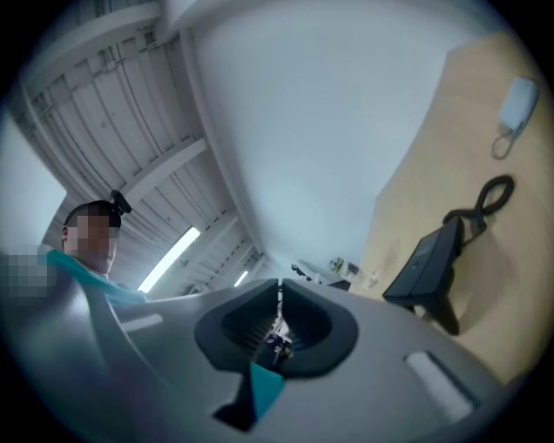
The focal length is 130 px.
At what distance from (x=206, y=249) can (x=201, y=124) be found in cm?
203.1

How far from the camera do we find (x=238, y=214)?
2.657m

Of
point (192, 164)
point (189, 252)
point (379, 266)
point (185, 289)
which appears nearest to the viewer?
point (379, 266)

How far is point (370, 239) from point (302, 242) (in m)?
1.564

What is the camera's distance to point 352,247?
1479 millimetres

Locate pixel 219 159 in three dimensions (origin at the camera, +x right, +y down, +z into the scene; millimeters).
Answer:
(-738, -794, 1512)

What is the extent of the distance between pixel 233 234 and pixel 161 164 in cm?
240.6

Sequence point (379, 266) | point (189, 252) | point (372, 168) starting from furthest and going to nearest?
point (189, 252), point (372, 168), point (379, 266)

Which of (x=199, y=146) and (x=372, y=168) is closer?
(x=372, y=168)

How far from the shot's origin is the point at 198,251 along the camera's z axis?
223.6cm

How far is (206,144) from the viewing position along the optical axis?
4.413 feet

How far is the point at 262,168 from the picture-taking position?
4.451 feet

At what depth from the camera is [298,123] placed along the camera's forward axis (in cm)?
78.2

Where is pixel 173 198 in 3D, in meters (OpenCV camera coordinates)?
(-1.453, -0.322, 1.549)

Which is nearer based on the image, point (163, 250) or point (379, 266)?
point (379, 266)

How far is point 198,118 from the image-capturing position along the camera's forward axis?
104.8cm

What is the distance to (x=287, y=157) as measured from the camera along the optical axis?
1065mm

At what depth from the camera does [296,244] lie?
7.819 feet

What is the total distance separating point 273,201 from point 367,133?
1290 mm

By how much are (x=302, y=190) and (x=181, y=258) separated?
1940 millimetres

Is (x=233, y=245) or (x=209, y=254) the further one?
(x=233, y=245)

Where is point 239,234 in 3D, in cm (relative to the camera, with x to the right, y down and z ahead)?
(-104.8, 36.4, 353.6)

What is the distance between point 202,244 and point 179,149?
1716 millimetres
